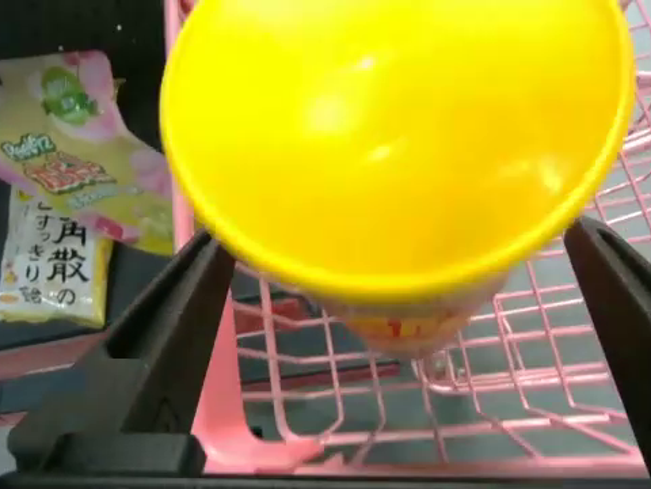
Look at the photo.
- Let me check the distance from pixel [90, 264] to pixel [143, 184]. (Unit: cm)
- roughly 17.3 centimetres
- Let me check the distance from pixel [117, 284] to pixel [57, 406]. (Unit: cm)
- roughly 41.7 centimetres
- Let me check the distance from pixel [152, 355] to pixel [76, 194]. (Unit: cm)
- roughly 32.5 centimetres
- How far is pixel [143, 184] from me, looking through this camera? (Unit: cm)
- roughly 32.2 centimetres
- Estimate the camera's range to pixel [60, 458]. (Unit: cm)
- roughly 6.5 centimetres
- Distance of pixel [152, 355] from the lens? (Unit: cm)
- roughly 8.1 centimetres
